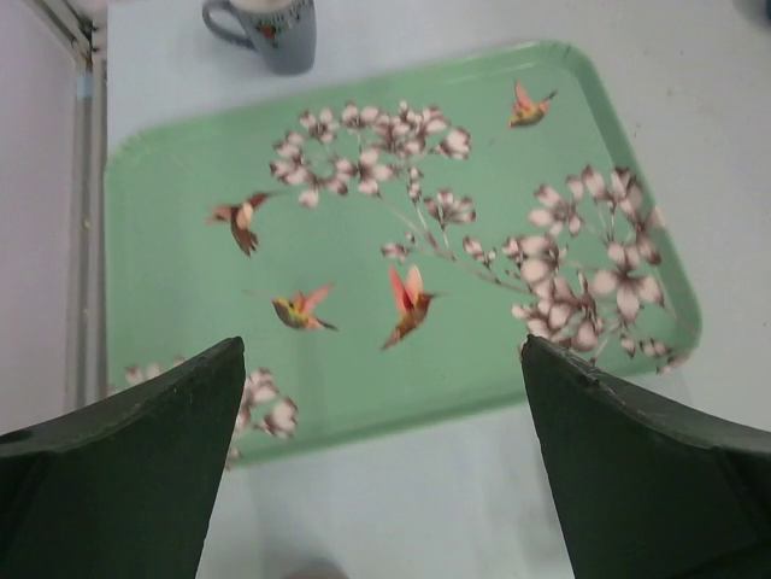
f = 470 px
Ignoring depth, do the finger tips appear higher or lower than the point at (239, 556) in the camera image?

Higher

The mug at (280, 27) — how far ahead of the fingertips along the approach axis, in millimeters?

About 336 millimeters

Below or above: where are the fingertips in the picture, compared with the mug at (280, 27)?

Below

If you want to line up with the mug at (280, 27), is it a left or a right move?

Left

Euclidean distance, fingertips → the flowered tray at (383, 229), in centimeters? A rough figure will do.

About 25 centimeters

